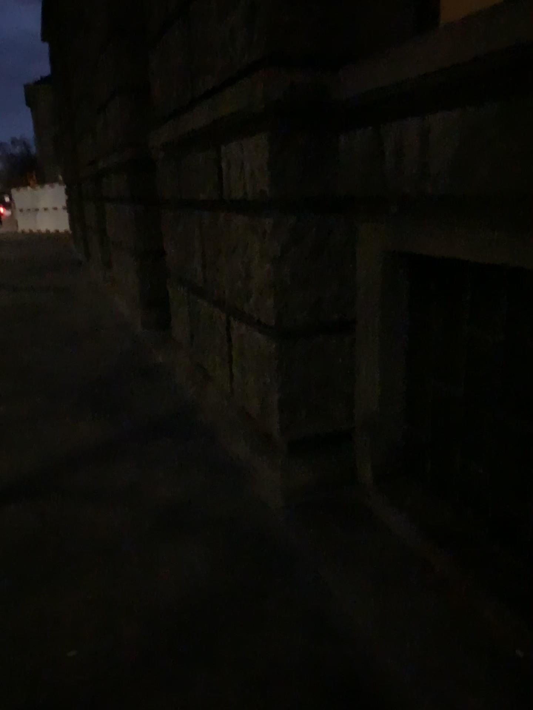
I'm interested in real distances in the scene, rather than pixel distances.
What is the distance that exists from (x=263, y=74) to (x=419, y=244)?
0.91 m

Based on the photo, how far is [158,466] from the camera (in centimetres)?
303

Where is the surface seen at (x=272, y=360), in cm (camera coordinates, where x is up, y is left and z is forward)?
(-6, -3, 245)

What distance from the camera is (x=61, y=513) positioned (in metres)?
2.62

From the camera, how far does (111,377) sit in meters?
4.47

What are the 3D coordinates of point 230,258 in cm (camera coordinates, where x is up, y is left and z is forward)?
(43, 17, 286)

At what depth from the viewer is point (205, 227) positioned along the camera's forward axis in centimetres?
328

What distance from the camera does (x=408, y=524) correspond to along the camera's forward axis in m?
2.28

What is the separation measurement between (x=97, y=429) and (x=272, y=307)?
1658 mm

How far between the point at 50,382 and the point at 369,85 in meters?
3.32

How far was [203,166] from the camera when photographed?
319cm

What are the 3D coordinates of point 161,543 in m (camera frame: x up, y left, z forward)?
(-0.78, 0.42, 2.36)

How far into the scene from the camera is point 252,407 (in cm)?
294

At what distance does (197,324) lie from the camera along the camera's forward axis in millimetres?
3758

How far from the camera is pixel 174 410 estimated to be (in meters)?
3.76
